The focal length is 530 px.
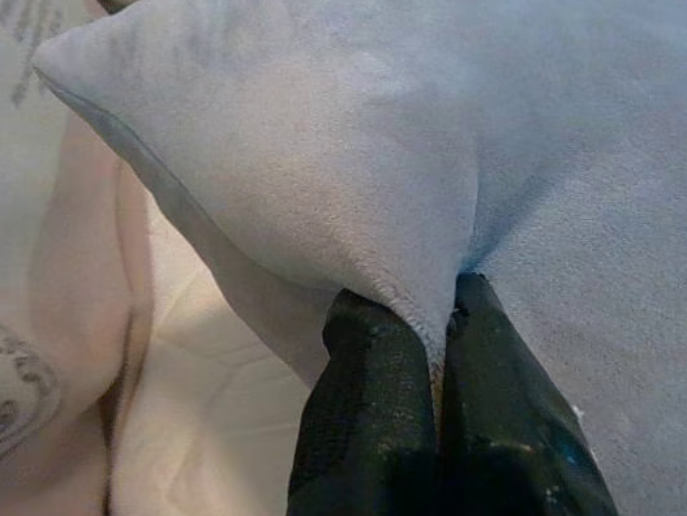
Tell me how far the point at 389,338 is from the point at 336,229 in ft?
0.06

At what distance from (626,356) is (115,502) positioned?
29.1cm

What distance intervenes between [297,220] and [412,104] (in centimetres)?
3.4

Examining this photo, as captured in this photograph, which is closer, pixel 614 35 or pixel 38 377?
pixel 614 35

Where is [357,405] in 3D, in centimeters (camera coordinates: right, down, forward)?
(0.2, 1.7, 6.1)

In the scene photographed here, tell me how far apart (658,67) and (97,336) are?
0.34m

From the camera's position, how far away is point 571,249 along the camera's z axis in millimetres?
100

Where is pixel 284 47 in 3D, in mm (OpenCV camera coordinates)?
(-15, -52, 134)

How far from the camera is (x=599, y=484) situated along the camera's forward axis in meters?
0.06

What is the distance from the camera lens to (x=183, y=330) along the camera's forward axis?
1.285 ft

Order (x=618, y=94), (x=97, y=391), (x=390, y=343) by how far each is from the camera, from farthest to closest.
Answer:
(x=97, y=391) → (x=618, y=94) → (x=390, y=343)

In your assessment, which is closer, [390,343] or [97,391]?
[390,343]

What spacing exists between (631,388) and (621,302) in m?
0.02

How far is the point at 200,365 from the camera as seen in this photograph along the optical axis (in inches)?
14.35

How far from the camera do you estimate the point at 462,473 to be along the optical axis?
6.1 centimetres

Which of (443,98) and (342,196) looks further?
(443,98)

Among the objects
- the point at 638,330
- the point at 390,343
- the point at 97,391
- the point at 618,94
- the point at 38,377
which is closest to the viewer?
the point at 390,343

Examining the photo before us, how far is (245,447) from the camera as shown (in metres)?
0.31

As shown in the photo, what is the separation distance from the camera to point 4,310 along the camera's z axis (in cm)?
26.9

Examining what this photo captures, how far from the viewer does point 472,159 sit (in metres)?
0.10

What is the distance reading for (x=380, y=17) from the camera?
13.2 centimetres

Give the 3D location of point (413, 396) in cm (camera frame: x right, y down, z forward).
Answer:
(0.8, 1.7, 6.3)

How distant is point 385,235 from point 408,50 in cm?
5.9
